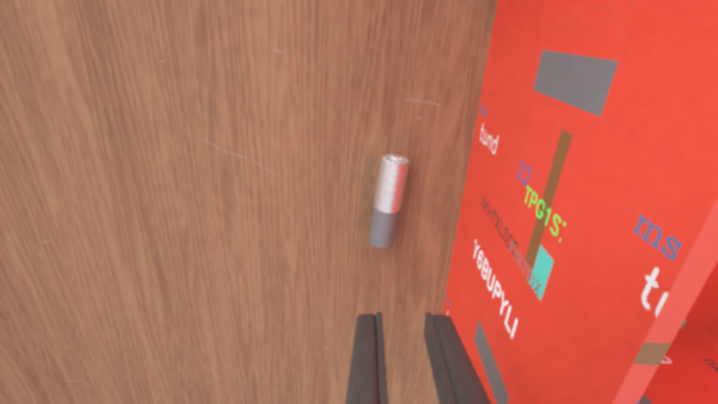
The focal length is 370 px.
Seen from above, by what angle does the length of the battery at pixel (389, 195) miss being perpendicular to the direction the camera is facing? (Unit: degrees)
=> 83
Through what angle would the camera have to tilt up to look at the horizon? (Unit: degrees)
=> 64
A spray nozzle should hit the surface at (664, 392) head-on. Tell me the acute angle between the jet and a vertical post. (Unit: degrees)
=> 90
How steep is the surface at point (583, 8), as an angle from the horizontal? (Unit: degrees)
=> 90
